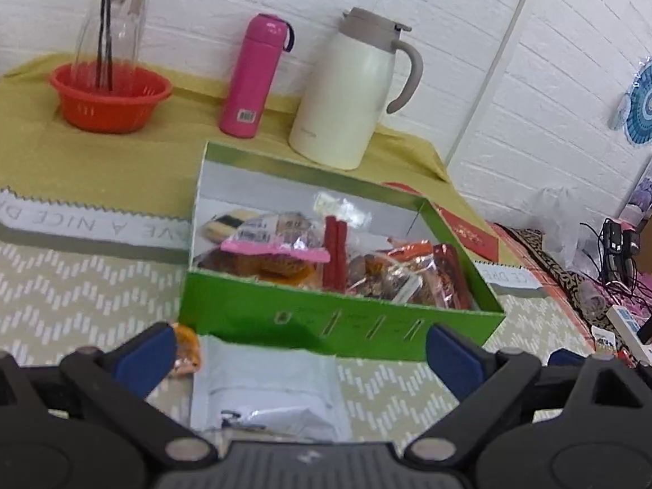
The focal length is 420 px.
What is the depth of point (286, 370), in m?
0.271
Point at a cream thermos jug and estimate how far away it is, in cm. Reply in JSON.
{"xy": [349, 88], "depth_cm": 61.8}
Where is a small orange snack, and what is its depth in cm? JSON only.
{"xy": [186, 351], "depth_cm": 26.9}
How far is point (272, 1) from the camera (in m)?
0.612
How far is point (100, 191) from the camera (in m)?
0.400
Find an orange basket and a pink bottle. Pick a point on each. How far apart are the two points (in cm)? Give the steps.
Orange basket: at (111, 99), depth ≈ 45.8 cm
Pink bottle: at (257, 76), depth ≈ 60.7 cm
Difference across the image ≈ 17.9 cm
Depth difference = 60.7 - 45.8 = 14.9 cm
Total distance = √(difference across the image² + depth difference²) = √(17.9² + 14.9²) = 23.3 cm
